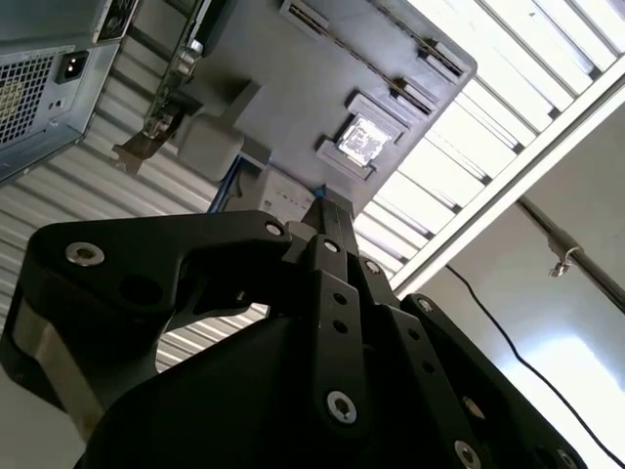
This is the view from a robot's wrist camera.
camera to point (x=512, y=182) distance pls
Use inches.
Along the camera's viewing axis, point (x=512, y=182) is 14.8 in out.

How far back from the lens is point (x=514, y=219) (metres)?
The distance from the camera to point (x=514, y=219) is 1.182 m.

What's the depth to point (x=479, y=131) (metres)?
Measured from the camera, point (x=479, y=131) is 0.349 m away.

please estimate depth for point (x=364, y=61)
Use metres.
The estimated depth of point (x=364, y=61) from the camera is 0.310 m.

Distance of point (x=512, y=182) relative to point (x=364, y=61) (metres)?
From point (x=364, y=61) to point (x=512, y=182) it is 0.190 m.

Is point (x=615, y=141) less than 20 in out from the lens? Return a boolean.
False

